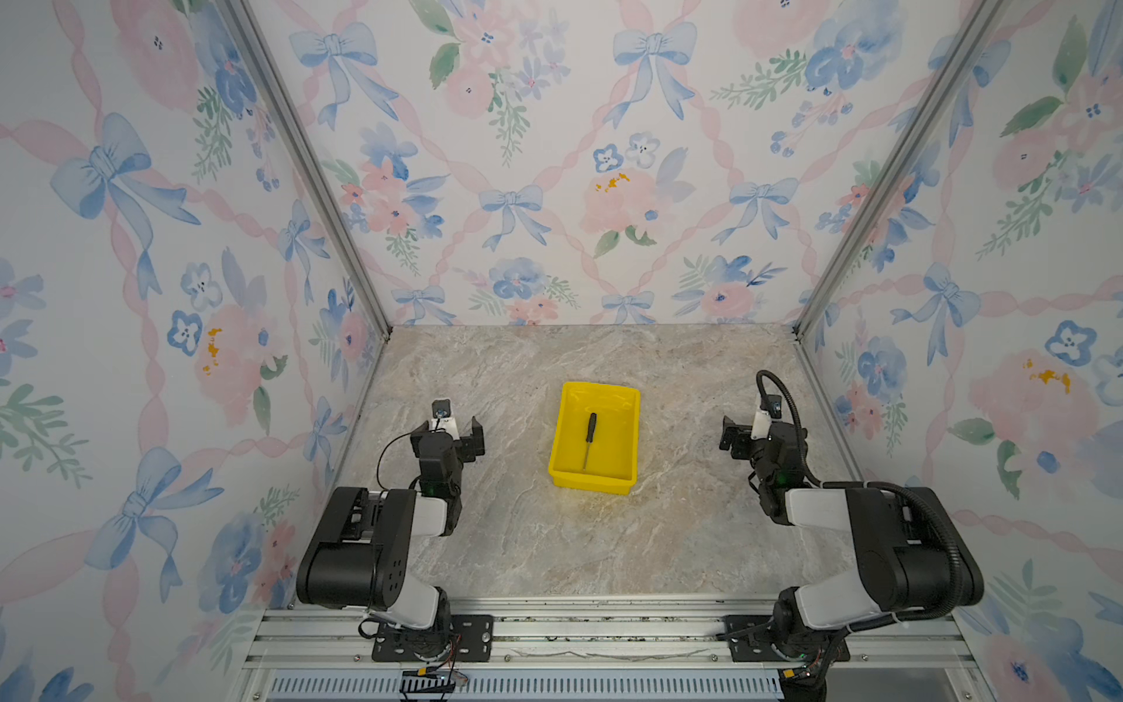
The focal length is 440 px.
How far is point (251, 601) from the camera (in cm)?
74.6
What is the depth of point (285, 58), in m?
0.761
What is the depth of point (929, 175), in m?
0.831
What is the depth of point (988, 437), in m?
0.708
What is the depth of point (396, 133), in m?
0.862
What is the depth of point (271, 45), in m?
0.750
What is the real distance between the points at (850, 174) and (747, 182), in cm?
21.1
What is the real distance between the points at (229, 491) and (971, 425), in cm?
121.0
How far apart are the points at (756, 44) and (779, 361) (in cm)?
70.8
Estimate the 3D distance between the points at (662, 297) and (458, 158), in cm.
60.6
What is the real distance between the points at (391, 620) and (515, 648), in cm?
28.2
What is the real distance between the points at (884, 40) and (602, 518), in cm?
99.5
